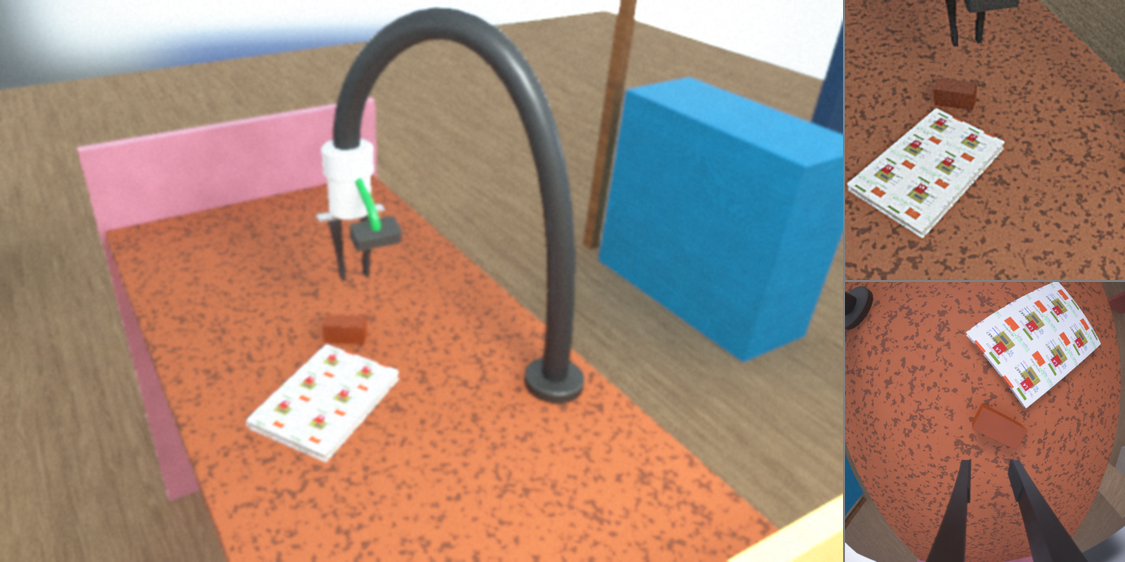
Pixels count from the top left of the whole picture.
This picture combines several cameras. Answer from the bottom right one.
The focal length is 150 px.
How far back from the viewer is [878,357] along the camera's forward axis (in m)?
0.176

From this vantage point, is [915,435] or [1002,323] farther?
[915,435]

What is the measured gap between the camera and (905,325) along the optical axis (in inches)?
6.59

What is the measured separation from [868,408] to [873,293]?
22.1 centimetres

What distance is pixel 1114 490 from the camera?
908 mm

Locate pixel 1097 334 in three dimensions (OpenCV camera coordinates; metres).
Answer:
(0.220, -0.164, 0.190)

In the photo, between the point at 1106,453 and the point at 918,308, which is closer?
the point at 918,308

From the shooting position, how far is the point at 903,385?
0.195m

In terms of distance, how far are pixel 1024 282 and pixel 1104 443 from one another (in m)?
0.354

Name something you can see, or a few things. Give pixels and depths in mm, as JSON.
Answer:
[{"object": "book", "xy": [1036, 340], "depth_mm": 178}, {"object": "block", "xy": [998, 426], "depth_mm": 186}]

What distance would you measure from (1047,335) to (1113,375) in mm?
181

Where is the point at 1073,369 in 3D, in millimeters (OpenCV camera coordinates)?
(151, -86, 207)

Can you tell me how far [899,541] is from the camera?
60.27 inches

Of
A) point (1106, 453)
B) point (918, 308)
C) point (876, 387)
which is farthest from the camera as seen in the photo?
point (1106, 453)

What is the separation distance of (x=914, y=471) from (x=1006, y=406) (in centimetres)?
19.8

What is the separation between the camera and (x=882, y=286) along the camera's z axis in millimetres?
135

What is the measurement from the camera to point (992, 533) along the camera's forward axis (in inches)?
12.05

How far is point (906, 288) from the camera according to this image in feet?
0.477
